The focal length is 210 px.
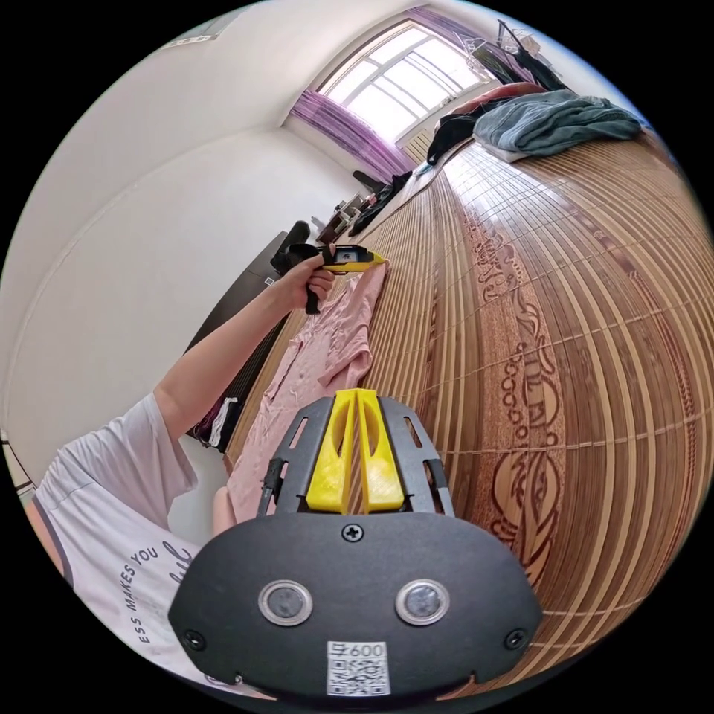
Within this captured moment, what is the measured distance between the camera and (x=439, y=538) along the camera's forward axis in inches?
1.51

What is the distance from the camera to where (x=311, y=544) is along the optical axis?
38 millimetres

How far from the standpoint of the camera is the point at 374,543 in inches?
1.53

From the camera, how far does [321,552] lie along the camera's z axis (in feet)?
0.119

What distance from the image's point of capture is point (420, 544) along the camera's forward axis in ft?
0.124

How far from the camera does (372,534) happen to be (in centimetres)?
4.1

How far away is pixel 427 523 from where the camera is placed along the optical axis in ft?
0.140

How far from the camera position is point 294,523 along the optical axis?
43 mm
